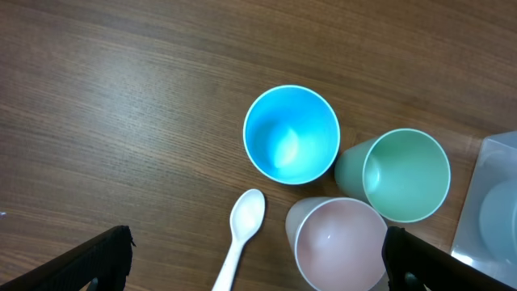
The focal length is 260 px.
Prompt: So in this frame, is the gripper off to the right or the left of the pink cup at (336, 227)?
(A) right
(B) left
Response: B

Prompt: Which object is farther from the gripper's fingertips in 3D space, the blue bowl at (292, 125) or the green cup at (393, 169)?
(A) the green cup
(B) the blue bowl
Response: A

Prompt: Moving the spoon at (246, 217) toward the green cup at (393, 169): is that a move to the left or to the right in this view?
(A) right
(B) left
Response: A

